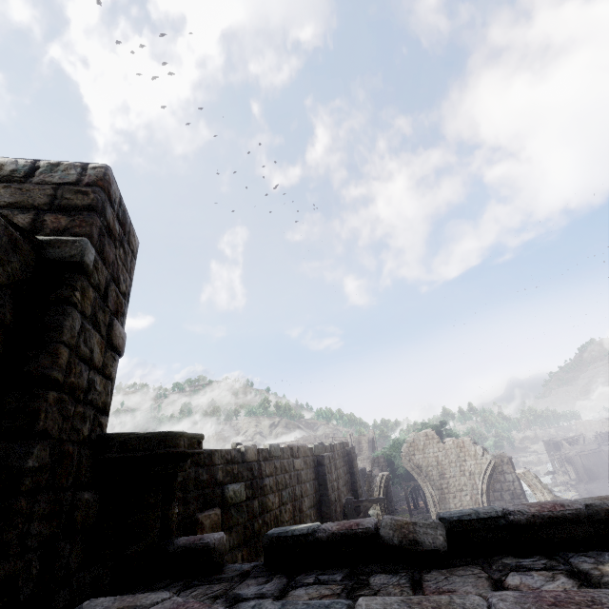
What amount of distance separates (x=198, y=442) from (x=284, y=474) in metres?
6.62

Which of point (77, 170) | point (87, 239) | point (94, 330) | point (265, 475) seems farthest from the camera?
point (265, 475)

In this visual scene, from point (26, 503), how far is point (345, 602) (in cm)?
205

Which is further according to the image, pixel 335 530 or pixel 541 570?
pixel 335 530

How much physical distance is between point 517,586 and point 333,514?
11944 mm

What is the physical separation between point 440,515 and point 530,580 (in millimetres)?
854

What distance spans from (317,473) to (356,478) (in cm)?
578

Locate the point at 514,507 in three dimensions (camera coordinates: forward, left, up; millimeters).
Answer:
(2637, -1817, -1759)

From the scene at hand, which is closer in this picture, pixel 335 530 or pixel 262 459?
pixel 335 530

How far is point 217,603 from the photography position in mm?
2277

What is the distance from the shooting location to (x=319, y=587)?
2.30 meters

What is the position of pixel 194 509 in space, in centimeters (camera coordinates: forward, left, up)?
(588, 212, -396)

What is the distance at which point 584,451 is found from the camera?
72.4 meters

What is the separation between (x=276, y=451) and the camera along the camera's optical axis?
30.9 feet

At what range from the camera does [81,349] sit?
2650 mm

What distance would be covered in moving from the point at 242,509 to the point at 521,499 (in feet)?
94.4

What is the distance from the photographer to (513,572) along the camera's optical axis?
82.3 inches

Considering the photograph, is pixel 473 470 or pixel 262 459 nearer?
pixel 262 459

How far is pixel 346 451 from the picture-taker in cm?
1750

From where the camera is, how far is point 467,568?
2254 millimetres

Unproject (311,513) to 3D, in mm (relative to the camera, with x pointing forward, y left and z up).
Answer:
(10922, -256, -7492)

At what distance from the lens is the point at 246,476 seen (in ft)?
25.4

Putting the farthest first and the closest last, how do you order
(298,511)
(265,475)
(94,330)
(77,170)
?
(298,511)
(265,475)
(77,170)
(94,330)
